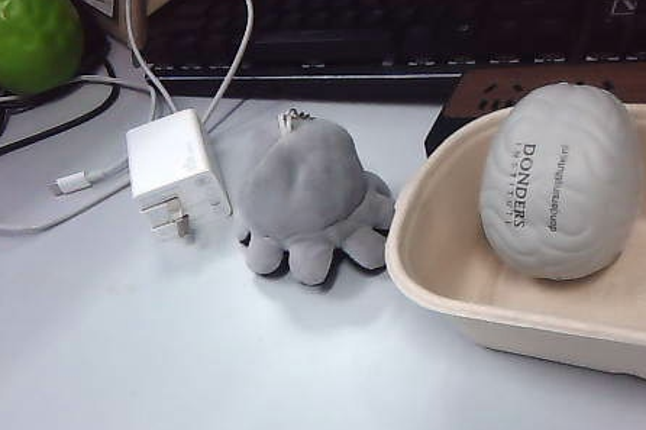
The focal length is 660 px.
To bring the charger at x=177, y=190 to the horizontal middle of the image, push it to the right.
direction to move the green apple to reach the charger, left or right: right
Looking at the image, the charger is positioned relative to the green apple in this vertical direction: down.
